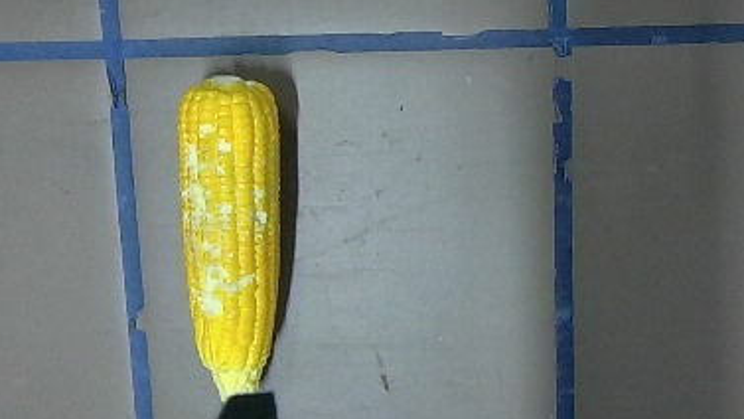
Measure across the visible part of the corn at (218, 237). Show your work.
Actual size ≈ 4.1 cm
Opposite edges: (184, 239), (277, 235)
Size in the image = √((277 - 184)² + (239 - 235)²) = 93 px
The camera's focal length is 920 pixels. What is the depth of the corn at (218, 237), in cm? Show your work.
Distance = focal length × actual size / size in the image = 920 × 4.1 / 93 = 40.6 cm
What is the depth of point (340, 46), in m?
0.447
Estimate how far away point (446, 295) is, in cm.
46.7
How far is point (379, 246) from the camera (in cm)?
46.2
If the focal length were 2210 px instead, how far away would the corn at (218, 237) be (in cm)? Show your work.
Distance = focal length × actual size / size in the image = 2210 × 4.1 / 93 = 97.4 cm
